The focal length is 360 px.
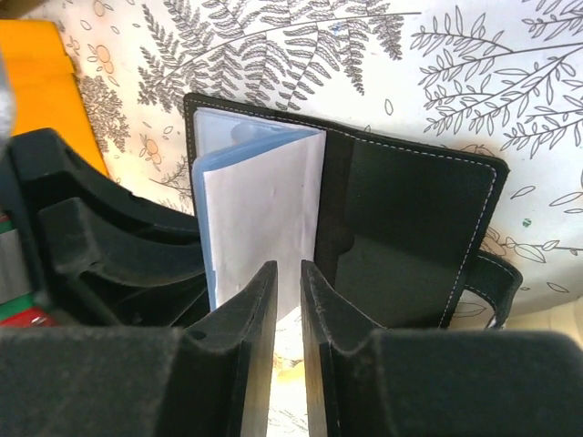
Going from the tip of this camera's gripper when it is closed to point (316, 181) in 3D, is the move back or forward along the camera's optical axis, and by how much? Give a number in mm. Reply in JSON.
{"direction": "forward", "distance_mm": 20}

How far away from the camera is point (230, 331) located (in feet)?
0.252

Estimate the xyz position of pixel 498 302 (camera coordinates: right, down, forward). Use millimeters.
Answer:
(85, 33, 146)

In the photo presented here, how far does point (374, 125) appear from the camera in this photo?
0.496ft

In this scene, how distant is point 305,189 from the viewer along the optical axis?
165 millimetres

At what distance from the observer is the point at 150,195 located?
250 mm

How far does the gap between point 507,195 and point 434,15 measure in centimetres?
7.2

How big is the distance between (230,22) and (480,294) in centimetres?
16.7

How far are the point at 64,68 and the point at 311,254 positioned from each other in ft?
0.642

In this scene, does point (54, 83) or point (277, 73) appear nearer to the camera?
point (277, 73)

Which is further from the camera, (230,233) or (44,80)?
(44,80)

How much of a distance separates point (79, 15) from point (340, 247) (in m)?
0.203

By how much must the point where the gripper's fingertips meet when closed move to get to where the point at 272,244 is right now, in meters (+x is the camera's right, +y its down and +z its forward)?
(-0.007, -0.010, 0.010)

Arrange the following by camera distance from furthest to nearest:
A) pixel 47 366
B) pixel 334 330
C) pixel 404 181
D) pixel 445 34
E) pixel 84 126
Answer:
pixel 84 126, pixel 404 181, pixel 445 34, pixel 334 330, pixel 47 366

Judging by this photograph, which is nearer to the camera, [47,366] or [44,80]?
[47,366]

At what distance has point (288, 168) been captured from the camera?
0.492 ft

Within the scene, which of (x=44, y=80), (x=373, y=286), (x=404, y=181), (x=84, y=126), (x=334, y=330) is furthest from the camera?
(x=84, y=126)

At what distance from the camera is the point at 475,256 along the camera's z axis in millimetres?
149

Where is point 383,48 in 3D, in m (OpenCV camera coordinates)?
(0.035, -0.067, 0.137)

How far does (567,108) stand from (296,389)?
238 mm

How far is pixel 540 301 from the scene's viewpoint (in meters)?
0.149

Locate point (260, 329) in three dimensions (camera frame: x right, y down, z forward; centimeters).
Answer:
(-0.7, 2.5, 8.3)

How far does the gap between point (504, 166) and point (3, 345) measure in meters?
0.146

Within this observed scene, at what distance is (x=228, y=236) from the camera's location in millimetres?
134

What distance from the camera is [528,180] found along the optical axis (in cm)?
13.2

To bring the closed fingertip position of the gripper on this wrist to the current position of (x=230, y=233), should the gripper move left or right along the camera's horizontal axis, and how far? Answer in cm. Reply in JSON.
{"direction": "left", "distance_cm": 2.2}

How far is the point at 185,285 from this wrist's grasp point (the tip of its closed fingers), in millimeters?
46
